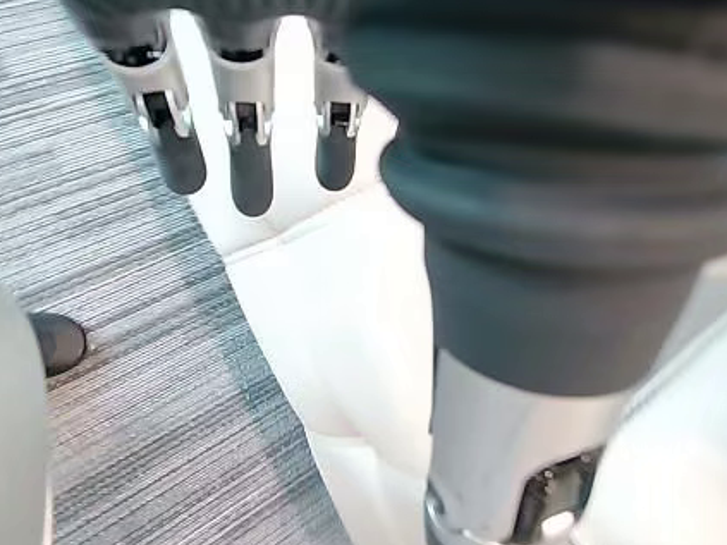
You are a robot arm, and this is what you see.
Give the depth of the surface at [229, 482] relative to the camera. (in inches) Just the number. 23
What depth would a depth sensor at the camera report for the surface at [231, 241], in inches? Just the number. 17
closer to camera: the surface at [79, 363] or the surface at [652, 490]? surface at [652, 490]
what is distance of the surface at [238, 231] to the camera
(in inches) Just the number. 17
